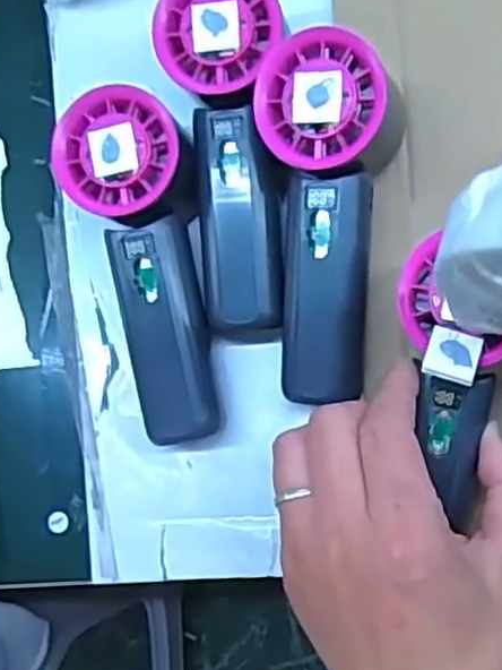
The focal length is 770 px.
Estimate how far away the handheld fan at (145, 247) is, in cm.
35.9
